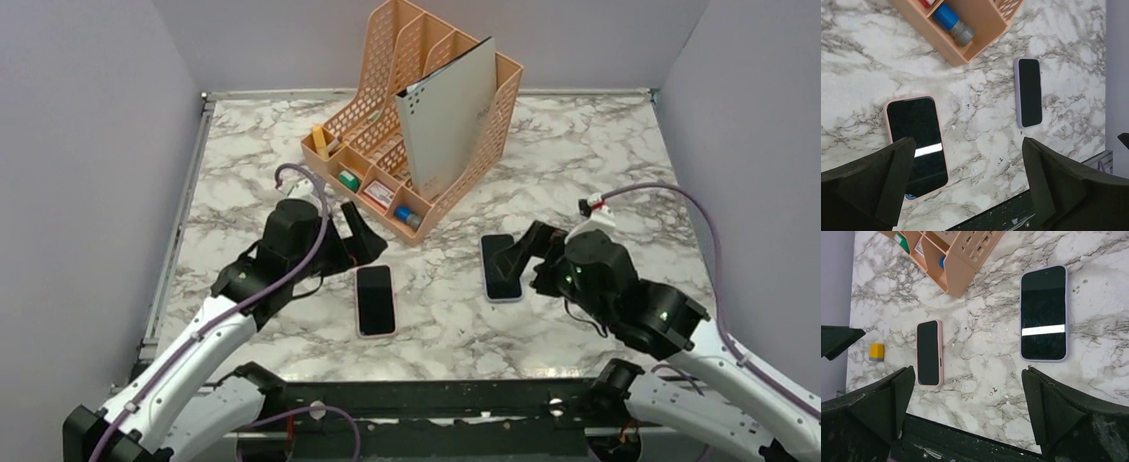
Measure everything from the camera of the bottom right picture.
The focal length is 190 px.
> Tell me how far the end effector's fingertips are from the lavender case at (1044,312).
7.9 in
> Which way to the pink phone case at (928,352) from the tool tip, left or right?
left
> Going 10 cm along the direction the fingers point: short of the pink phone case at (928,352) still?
yes
